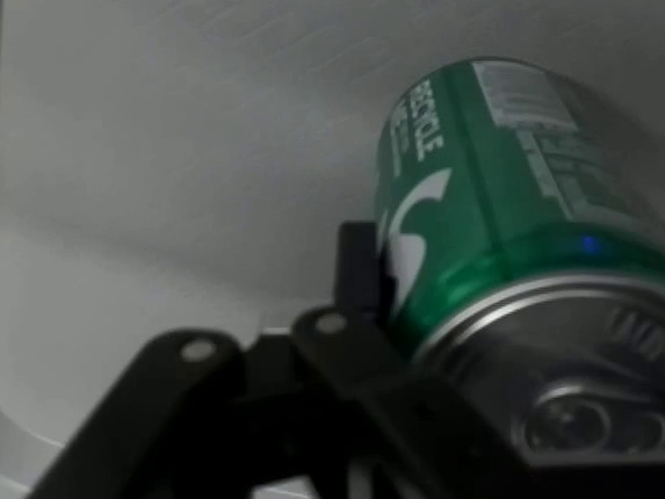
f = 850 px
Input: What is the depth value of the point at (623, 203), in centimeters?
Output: 14.4 centimeters from the camera.
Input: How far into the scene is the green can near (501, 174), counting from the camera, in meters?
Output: Estimated at 0.151 meters.
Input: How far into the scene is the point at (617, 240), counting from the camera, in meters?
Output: Maybe 0.131 meters.
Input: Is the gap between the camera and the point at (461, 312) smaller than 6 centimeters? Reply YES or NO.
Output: NO
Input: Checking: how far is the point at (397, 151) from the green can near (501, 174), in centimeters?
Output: Estimated: 4.1 centimeters.
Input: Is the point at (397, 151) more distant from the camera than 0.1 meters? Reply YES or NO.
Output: YES
